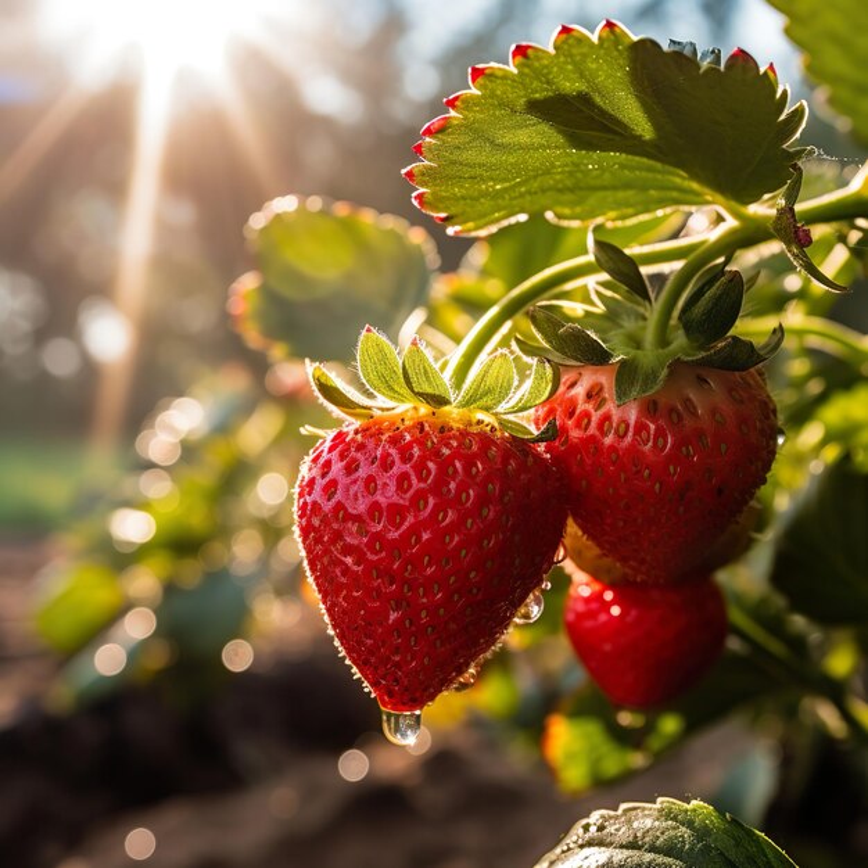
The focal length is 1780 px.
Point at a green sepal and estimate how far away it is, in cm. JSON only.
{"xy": [797, 233], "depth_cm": 20.3}
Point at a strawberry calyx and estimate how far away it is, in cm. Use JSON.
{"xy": [632, 322], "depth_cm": 23.2}
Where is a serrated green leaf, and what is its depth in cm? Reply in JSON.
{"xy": [606, 136], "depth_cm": 21.5}
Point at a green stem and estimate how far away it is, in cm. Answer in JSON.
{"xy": [547, 289], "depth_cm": 22.7}
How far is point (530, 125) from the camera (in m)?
0.216
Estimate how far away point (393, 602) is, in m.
0.229
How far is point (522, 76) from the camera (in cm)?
21.2
